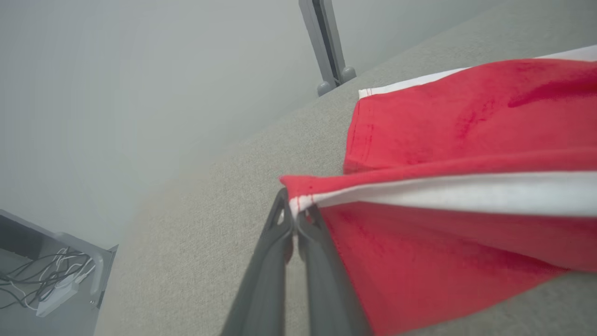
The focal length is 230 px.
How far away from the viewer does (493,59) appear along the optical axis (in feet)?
0.826

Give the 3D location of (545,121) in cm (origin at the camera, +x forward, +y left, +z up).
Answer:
(17.5, -19.7, 4.6)

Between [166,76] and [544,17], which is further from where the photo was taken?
[166,76]

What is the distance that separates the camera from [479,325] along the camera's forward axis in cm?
13.0

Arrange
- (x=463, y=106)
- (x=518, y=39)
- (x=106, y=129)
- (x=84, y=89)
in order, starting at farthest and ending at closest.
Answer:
(x=106, y=129), (x=84, y=89), (x=518, y=39), (x=463, y=106)

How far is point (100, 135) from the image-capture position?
540 millimetres

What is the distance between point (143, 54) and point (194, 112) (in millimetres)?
155

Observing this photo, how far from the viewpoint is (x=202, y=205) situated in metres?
0.295

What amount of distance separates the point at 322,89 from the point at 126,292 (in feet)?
1.912

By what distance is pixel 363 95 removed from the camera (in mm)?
296

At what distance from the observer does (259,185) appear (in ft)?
0.893

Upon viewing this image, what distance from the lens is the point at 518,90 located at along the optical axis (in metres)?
0.200

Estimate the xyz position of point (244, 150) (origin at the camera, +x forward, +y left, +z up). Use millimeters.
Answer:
(340, 82, 43)

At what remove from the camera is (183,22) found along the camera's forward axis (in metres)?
0.444

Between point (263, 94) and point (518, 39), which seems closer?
point (518, 39)

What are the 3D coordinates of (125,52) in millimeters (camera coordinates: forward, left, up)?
(448, 354, 256)

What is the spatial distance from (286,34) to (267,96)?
0.493 ft

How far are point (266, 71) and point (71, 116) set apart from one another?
456mm

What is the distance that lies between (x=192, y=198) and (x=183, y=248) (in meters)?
0.077

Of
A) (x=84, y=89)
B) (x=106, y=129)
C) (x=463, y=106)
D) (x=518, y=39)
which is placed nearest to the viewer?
(x=463, y=106)

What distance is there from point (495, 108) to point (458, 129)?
1.53 inches

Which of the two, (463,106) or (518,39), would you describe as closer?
(463,106)

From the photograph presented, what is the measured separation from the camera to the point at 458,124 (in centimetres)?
21.0
